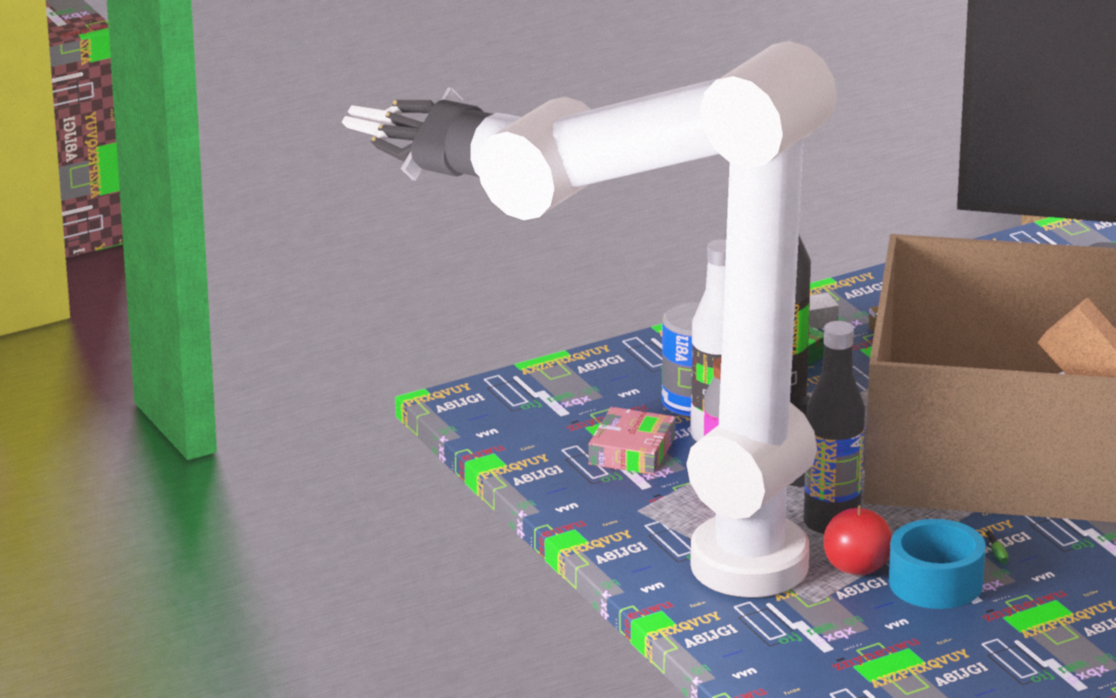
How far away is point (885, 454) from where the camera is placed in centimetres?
393.6

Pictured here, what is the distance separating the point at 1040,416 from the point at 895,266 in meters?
0.340

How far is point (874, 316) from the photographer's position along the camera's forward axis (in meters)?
4.286

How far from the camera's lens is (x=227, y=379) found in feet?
19.011

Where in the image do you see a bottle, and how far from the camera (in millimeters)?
[835, 433], 3855 millimeters

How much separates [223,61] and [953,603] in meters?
3.300

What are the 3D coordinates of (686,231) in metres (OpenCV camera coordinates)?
(0.215, -0.196, 6.226)

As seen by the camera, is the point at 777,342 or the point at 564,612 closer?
the point at 777,342

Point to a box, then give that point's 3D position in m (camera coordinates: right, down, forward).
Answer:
[632,441], at (0.081, 0.100, 4.035)

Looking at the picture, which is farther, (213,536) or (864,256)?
(864,256)

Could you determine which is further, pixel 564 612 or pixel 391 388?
pixel 391 388

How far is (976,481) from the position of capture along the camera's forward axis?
3935 millimetres

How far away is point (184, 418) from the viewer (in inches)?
218.06

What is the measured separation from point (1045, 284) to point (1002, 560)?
1.355 ft

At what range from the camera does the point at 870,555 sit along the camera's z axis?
380.9 cm

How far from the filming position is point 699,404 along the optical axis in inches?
159.92

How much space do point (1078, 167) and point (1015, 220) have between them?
1.926m

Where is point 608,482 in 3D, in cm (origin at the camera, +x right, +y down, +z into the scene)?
(5.4, 14.3, 401.2)

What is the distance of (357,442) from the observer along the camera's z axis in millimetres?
5622
